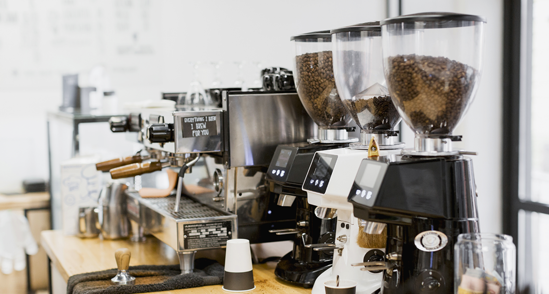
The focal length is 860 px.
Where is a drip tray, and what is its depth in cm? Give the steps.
Location: (183, 222)
Opposite edges: (128, 208), (237, 235)
Apparent size = √((237 − 128)² + (235 − 208)²) = 112 px
True size ≈ 25.5 cm
Depth = focal length × true size / apparent size = 860 × 25.5 / 112 = 195.8 cm
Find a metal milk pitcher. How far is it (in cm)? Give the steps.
Location: (113, 211)
Opposite edges: (112, 182), (114, 238)
Apparent size = √((114 − 112)² + (238 − 182)²) = 56 px
True size ≈ 15.1 cm
Depth = focal length × true size / apparent size = 860 × 15.1 / 56 = 231.9 cm
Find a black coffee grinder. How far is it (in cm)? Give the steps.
Location: (301, 160)
Opposite edges: (303, 285), (320, 31)
Apparent size = √((320 − 303)² + (285 − 31)²) = 255 px
True size ≈ 54.6 cm
Depth = focal length × true size / apparent size = 860 × 54.6 / 255 = 184.1 cm
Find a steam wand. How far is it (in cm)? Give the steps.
Location: (181, 181)
Opposite edges: (173, 211), (196, 153)
Apparent size = √((196 − 173)² + (211 − 153)²) = 62 px
True size ≈ 14.4 cm
Depth = focal length × true size / apparent size = 860 × 14.4 / 62 = 199.7 cm
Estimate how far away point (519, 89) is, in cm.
316.8
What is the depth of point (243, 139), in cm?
194.2
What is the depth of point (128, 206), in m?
2.30
